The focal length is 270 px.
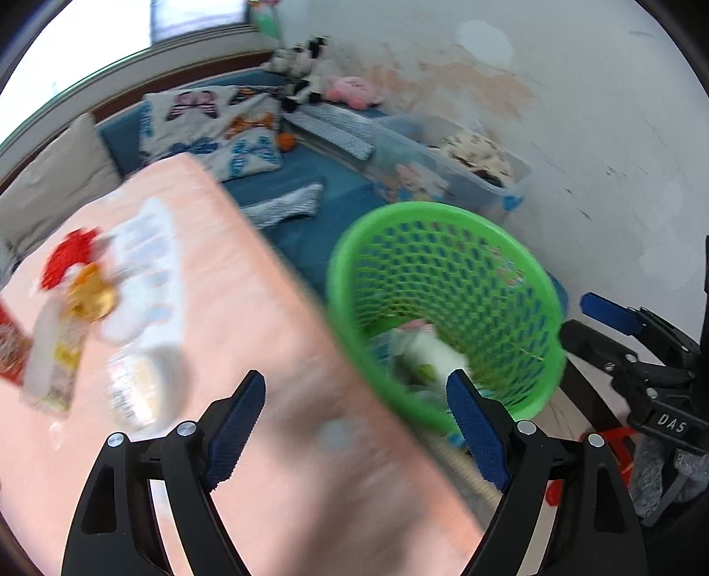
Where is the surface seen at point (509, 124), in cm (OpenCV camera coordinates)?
(46.6, -50.2, 62.4)

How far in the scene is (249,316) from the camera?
0.212m

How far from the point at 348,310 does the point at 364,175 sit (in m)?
0.829

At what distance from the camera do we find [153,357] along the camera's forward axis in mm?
180

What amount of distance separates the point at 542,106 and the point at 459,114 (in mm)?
296

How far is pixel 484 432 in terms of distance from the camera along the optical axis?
0.241ft

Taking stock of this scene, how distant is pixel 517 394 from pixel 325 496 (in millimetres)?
216

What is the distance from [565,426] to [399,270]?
3.492 ft

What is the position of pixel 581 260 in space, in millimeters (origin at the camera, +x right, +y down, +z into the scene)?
(709, -98, 635)

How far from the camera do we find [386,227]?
0.309 metres

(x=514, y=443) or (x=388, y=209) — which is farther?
(x=388, y=209)

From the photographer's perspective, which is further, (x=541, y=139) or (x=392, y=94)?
(x=392, y=94)

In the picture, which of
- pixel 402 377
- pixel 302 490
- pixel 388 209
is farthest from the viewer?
pixel 402 377

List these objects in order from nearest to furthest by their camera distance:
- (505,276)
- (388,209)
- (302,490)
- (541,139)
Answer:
(302,490)
(388,209)
(505,276)
(541,139)

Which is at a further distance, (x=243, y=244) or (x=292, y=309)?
(x=243, y=244)

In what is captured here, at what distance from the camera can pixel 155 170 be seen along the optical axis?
353mm

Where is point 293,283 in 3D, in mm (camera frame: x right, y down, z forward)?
(-55, -4, 242)

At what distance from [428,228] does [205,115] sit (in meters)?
0.982

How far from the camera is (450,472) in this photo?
15.8 cm

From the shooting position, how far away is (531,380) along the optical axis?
0.233 meters

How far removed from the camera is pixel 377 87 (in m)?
0.897

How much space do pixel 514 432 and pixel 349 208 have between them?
2.584 feet

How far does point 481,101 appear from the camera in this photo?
64.5 centimetres
